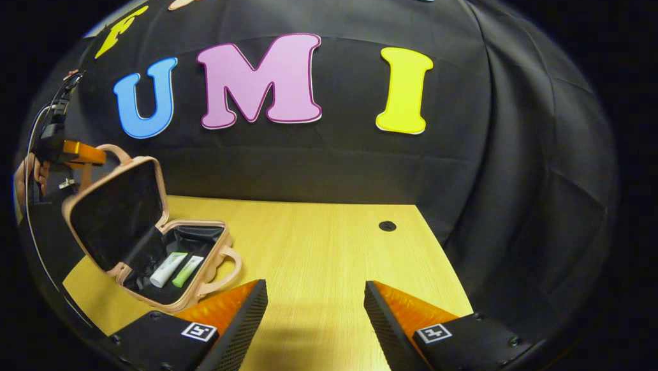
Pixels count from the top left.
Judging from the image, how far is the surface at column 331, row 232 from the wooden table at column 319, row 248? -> The distance is about 3.2 inches.
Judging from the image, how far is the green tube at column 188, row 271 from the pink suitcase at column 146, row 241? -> The distance is about 6.2 inches.
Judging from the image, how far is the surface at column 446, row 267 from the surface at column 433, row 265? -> The distance is about 1.6 inches.
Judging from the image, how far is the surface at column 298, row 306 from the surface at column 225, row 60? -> The distance is about 28.3 inches.
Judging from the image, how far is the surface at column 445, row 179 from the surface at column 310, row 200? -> The distance is about 19.7 inches.
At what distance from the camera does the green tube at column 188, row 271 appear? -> That's 14.4 inches.
